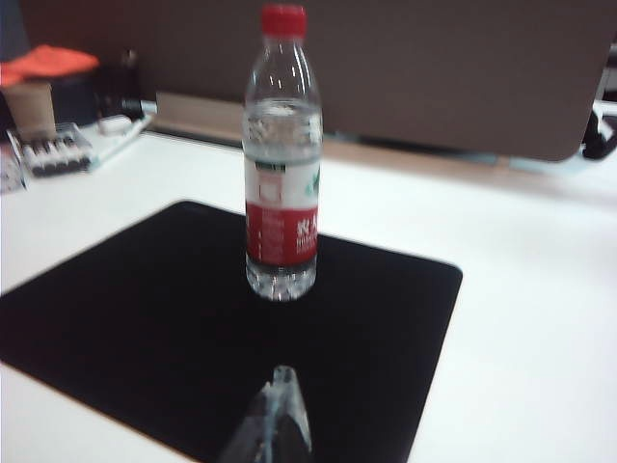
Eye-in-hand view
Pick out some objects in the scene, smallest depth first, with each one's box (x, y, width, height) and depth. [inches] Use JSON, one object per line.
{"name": "plastic water bottle", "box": [243, 5, 79, 296], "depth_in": 12.6}
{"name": "black mat", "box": [0, 203, 462, 260], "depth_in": 13.9}
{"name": "white plastic object", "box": [22, 145, 20, 22], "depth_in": 26.2}
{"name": "clear plastic tray", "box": [8, 123, 85, 54], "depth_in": 27.0}
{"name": "brown paper cup", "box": [2, 83, 53, 58], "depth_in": 28.1}
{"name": "orange cloth", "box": [0, 45, 99, 41], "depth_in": 32.4}
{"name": "white plastic object", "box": [98, 115, 34, 20], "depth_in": 32.4}

